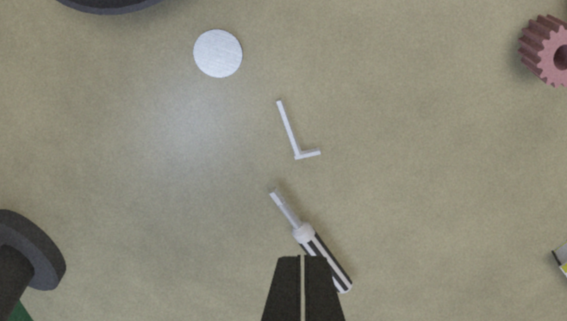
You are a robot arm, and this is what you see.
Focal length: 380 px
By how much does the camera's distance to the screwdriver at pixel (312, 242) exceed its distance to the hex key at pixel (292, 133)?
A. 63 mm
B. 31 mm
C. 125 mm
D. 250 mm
B
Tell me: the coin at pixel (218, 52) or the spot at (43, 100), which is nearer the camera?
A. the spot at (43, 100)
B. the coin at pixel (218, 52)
B
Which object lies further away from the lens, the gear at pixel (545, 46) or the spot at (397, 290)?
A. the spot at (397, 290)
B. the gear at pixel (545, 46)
A
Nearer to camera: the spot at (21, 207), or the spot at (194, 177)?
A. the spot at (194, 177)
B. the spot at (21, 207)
A
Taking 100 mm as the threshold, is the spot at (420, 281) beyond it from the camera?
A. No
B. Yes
B
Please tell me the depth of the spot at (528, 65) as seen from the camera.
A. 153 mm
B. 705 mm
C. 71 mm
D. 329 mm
A
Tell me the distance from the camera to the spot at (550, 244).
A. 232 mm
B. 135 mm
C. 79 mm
A
